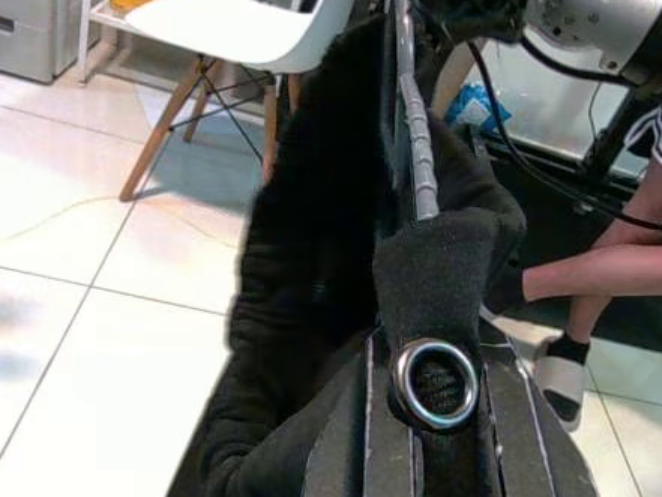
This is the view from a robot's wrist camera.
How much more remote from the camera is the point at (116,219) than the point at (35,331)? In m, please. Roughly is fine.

~0.30 metres

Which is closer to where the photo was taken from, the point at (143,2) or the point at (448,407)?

The point at (448,407)

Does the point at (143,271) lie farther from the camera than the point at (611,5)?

Yes

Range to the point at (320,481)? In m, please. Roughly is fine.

~0.07 metres

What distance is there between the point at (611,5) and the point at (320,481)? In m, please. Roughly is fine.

~0.31 metres

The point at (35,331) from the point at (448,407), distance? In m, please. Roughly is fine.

~1.16 metres

